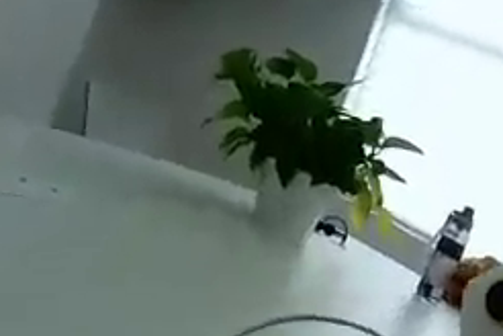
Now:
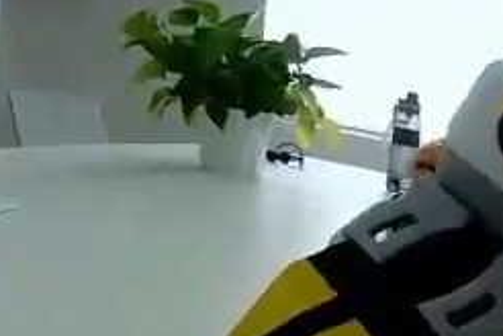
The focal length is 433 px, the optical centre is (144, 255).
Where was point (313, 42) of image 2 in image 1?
[395, 132]
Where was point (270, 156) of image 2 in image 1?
[318, 226]
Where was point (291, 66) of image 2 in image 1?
[366, 148]
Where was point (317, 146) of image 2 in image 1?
[366, 231]
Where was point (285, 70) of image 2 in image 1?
[360, 150]
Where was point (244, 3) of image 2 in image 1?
[339, 71]
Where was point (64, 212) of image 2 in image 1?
[120, 221]
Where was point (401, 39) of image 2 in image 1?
[472, 151]
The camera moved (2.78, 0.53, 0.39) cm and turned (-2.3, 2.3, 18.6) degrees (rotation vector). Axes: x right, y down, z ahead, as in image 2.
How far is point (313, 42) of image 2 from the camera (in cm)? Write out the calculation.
Same point in image 1: (395, 132)
Lens distortion: too large to triangulate
Depth by eye ≈ 204.4 cm
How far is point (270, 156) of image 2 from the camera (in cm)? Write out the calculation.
Same point in image 1: (318, 226)
Lens distortion: too large to triangulate
Depth by eye ≈ 122.1 cm
